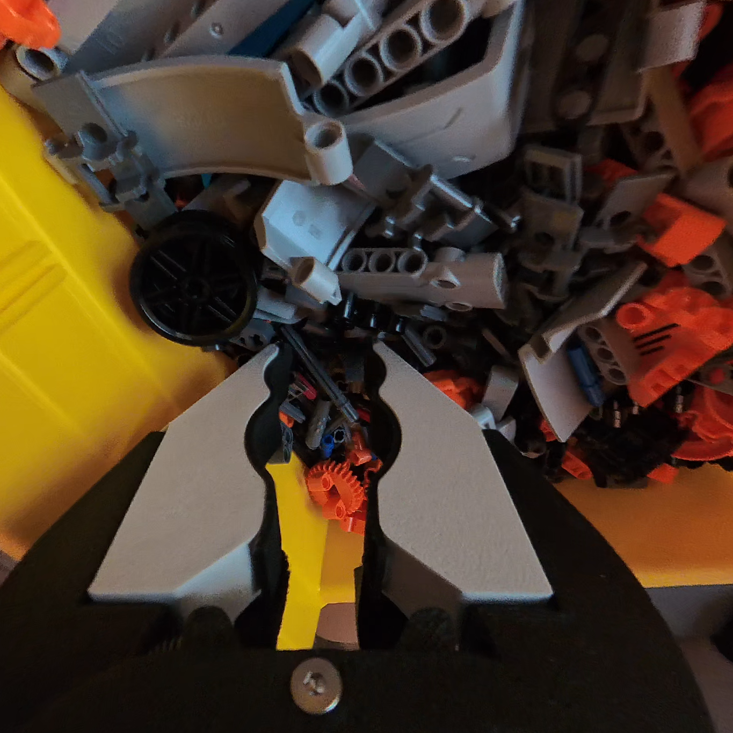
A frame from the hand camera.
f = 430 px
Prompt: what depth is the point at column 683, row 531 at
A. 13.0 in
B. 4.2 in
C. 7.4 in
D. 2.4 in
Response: C.

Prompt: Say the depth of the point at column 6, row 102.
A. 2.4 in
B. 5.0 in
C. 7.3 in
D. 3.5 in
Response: D.

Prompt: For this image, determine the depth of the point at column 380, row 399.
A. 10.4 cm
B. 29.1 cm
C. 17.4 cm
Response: A.

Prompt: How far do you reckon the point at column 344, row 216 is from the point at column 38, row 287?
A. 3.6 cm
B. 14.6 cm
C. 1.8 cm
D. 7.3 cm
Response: D.

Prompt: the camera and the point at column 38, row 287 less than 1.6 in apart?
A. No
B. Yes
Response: A.

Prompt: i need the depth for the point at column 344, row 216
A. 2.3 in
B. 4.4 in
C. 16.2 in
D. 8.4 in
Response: B.

